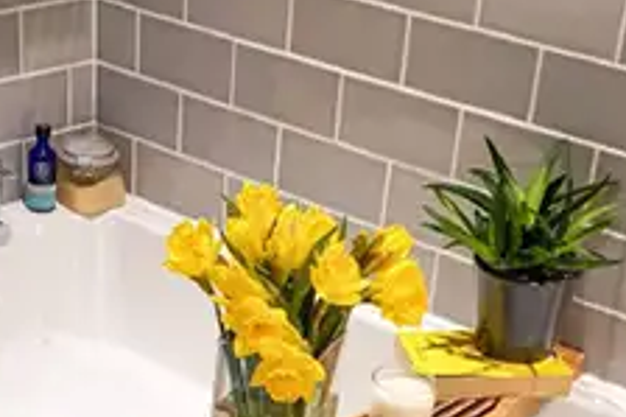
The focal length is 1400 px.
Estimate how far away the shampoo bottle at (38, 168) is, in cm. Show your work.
Edge pixels: (40, 124), (40, 212)
True span ≈ 15.6 cm
Span in the image = 212 - 124 = 88 px
Depth = focal length * true span / span in the image = 1400 * 15.6 / 88 = 248.2 cm
